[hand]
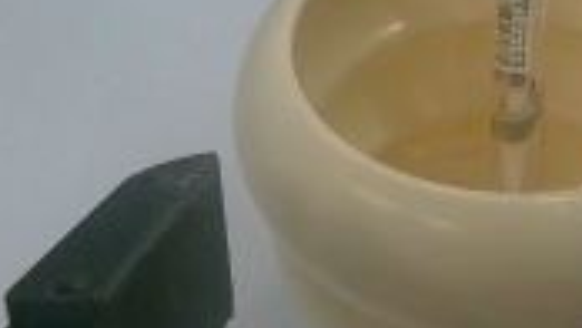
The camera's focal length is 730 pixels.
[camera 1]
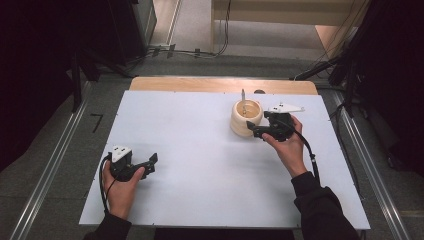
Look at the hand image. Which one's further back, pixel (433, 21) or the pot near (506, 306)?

pixel (433, 21)

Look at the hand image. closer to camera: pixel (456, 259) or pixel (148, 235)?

pixel (148, 235)

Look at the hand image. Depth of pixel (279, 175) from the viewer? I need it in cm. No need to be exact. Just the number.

12

